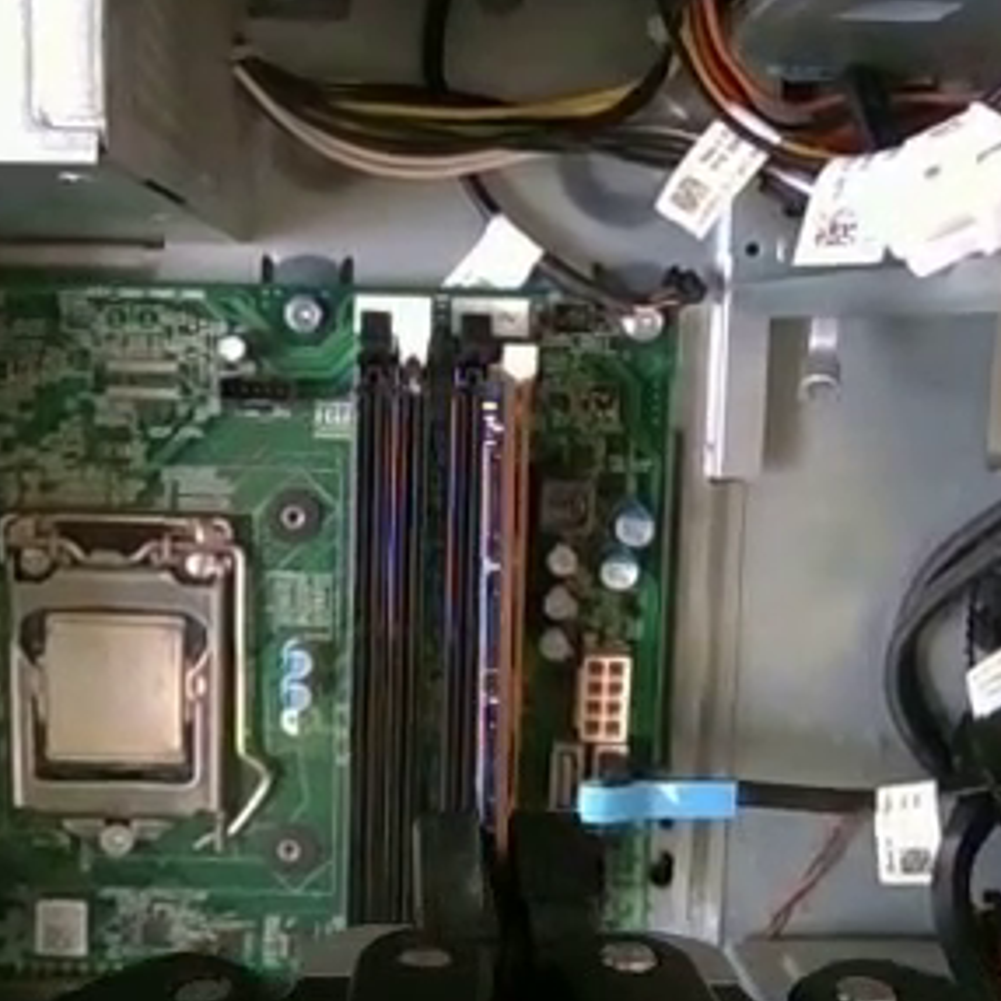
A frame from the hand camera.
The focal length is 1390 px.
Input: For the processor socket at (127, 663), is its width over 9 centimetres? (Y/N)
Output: N
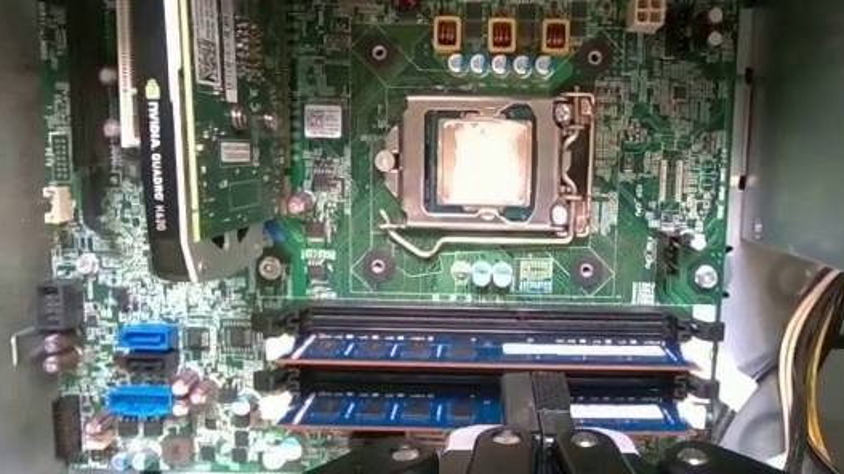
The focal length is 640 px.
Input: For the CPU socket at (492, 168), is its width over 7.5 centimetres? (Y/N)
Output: N
